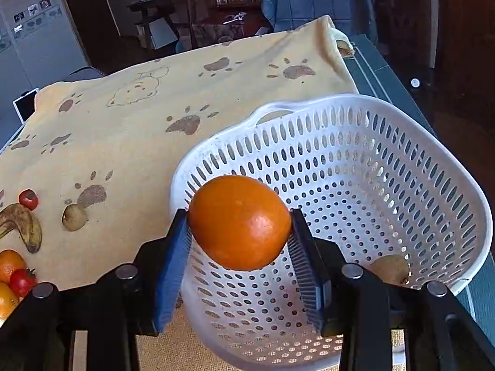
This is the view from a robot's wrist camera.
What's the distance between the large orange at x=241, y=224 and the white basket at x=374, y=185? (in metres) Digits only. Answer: 0.154
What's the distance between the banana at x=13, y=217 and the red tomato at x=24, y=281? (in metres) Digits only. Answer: 0.103
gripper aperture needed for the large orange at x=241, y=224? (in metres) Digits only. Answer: 0.040
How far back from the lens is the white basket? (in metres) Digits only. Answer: 0.210
